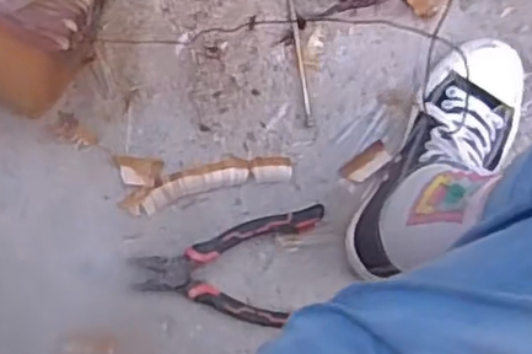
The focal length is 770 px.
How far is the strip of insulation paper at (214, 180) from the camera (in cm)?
72.5
